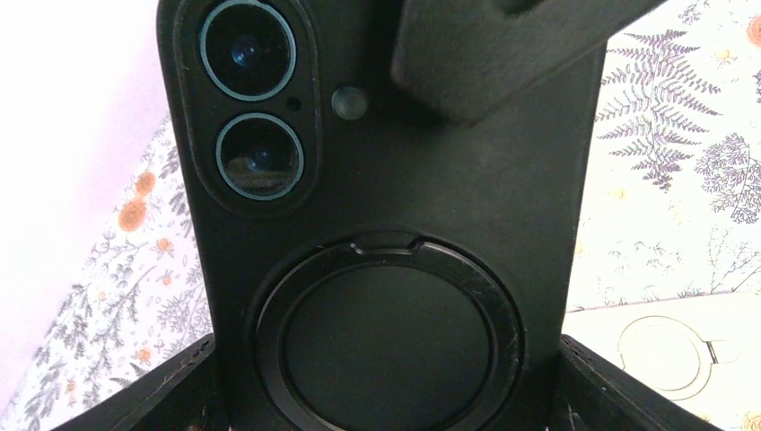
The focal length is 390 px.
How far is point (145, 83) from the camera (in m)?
0.460
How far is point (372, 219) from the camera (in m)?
0.072
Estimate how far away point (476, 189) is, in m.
0.070
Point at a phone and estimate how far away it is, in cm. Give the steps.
Position in the image: (387, 219)
Endpoints: (192, 215), (578, 215)
Size in the image = 578 - 192 = 386 px
Physical size ~ 7.2 cm
Depth = focal length * physical size / size in the image = 390 * 7.2 / 386 = 7.3 cm
